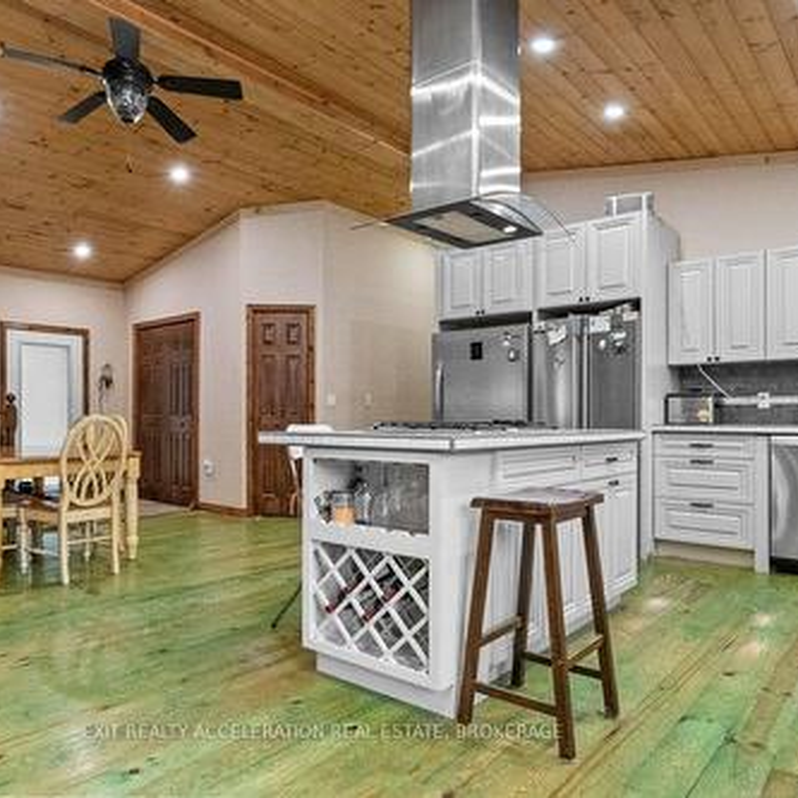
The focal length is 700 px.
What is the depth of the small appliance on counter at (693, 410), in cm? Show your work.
Endpoints: (663, 408), (716, 408)
Physical size ≈ 37.6 cm
Apparent size = 716 − 663 = 53 px
Distance from the camera = focal length × physical size ÷ apparent size = 700 × 37.6 ÷ 53 = 496.6 cm
